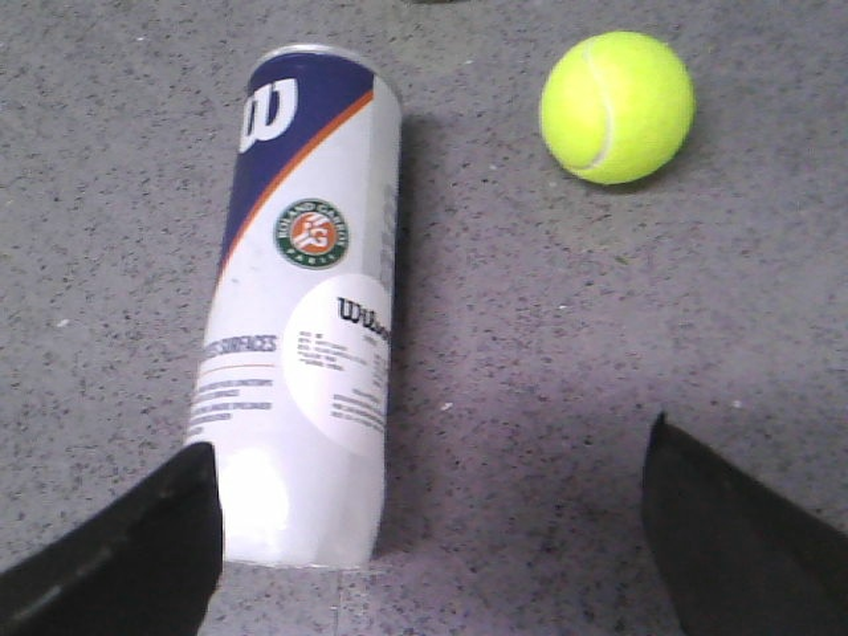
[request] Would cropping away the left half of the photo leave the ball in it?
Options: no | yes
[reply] yes
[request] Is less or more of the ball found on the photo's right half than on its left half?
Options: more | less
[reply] more
